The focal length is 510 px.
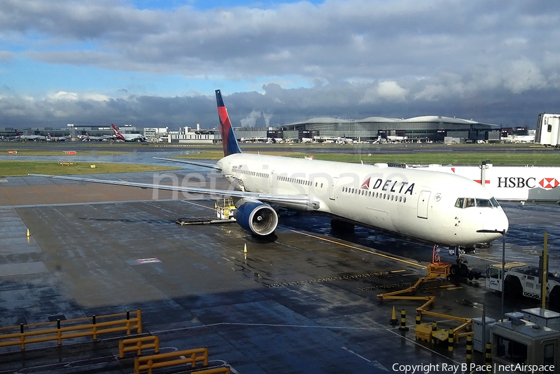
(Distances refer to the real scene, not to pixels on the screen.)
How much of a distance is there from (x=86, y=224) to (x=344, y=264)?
69.6 feet

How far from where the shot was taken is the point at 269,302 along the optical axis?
64.6 ft

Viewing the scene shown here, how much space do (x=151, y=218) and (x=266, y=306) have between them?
936 inches

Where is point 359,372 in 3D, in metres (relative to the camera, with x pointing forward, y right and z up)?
(13.59, 2.11, -4.92)

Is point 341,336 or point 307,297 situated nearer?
point 341,336

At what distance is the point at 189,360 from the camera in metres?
13.5

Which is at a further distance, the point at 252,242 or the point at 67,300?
the point at 252,242

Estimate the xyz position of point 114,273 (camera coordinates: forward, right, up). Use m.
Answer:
(24.11, -7.79, -4.06)

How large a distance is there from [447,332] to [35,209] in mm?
40207

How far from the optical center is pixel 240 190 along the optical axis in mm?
43812

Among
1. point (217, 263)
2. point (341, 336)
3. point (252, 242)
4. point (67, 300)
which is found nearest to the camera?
point (341, 336)

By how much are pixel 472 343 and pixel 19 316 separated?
15234 mm

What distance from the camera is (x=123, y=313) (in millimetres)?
17891

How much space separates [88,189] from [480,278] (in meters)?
50.4

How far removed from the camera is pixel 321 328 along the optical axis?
1689cm

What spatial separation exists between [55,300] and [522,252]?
23.8 metres

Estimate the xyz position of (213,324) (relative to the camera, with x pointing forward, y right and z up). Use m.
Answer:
(17.25, -2.23, -4.63)

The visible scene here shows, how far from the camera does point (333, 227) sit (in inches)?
1394

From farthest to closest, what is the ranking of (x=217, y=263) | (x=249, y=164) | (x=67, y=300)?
(x=249, y=164) > (x=217, y=263) > (x=67, y=300)

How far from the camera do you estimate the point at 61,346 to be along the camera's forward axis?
15422 millimetres

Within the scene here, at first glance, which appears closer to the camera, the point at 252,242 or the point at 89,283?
the point at 89,283

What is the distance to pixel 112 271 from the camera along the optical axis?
24.4m

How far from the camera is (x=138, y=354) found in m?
14.6
